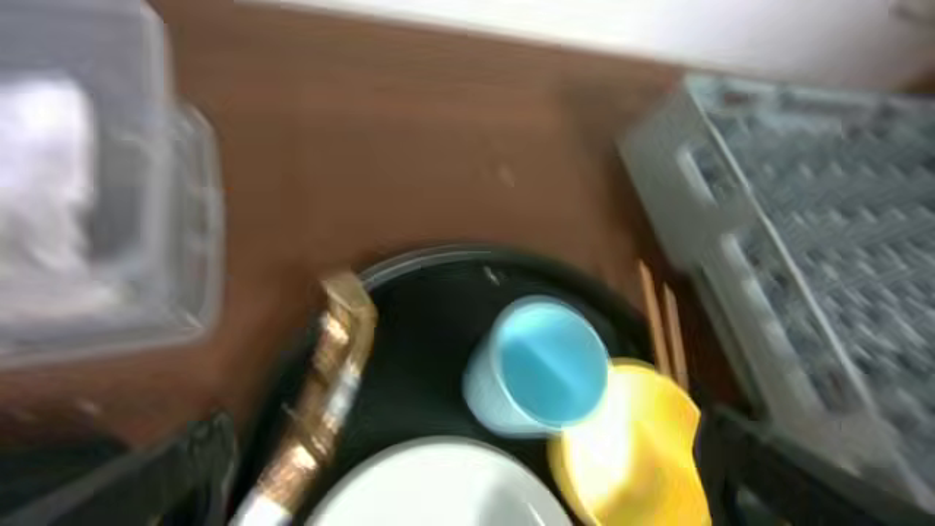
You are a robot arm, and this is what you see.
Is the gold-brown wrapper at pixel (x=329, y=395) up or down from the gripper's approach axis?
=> down
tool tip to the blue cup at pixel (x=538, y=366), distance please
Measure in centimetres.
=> approximately 25.2 cm
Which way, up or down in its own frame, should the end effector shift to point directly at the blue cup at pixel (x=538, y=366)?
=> down
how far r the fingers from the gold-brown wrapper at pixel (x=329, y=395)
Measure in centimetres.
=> approximately 21.6 cm
